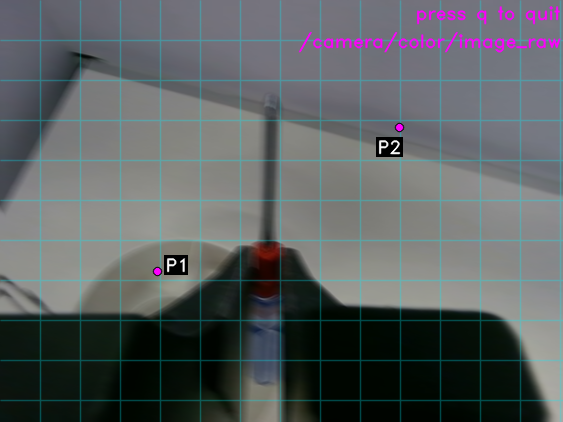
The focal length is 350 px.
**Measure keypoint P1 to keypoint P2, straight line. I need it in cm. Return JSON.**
{"answer_cm": 30}

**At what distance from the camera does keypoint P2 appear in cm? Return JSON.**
{"answer_cm": 39}

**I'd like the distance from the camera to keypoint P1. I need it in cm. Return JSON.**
{"answer_cm": 29}

